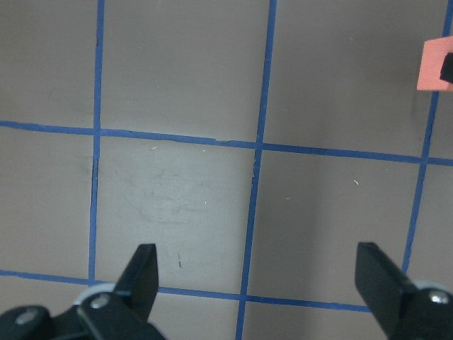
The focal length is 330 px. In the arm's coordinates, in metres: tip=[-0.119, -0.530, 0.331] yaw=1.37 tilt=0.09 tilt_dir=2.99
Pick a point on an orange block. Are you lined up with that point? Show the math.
Orange block: pixel (436, 49)
Where the gripper would land: (246, 169)
Error right in the image ≈ 0.229 m
Error up in the image ≈ 0.151 m
Image right, in the arm's axes = (cos(yaw), sin(yaw)) = (cos(1.37), sin(1.37)) = (0.199, 0.980)
Image up, in the arm's axes = (-sin(yaw), cos(yaw)) = (-0.980, 0.199)
Move = error right × image right + error up × image up = 0.229 × (0.199, 0.980) + 0.151 × (-0.980, 0.199) = (-0.102, 0.254) m
New position = tip + move = (-0.119, -0.530) + (-0.102, 0.254) = (-0.221, -0.276) m
Distance to move = √((-0.102)² + 0.254²) = 0.274 m
Lined up (within 0.02 m)? 0.274 ≥ 0.02, so no
